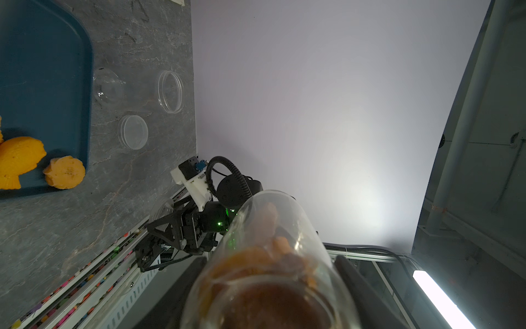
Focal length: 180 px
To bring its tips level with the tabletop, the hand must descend 288 millimeters.
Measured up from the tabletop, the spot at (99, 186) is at 0 millimeters.
